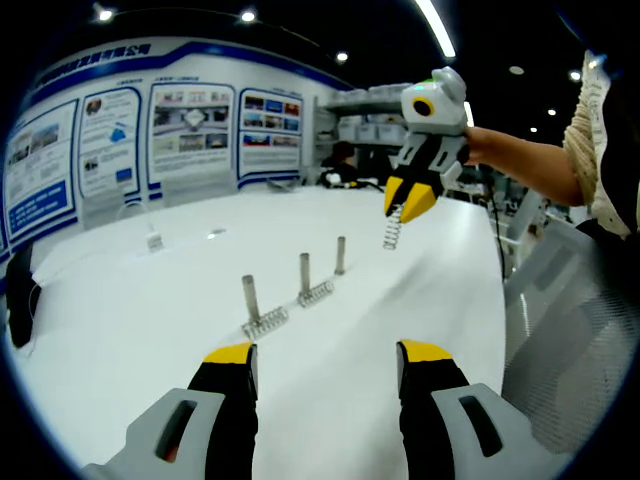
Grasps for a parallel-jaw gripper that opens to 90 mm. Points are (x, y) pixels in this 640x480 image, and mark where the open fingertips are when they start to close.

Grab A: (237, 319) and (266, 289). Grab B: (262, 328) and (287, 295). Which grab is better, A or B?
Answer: A

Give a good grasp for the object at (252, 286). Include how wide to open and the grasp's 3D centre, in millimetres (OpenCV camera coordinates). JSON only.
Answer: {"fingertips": [[235, 301], [260, 312]], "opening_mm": 33, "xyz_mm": [-75, 61, 194]}

